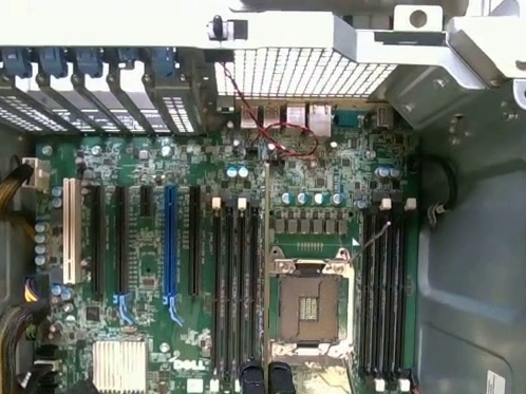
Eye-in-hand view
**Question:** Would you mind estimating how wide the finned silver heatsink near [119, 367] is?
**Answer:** Approximately 4.3 centimeters.

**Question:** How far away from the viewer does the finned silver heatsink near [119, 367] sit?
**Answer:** Approximately 34.6 centimeters.

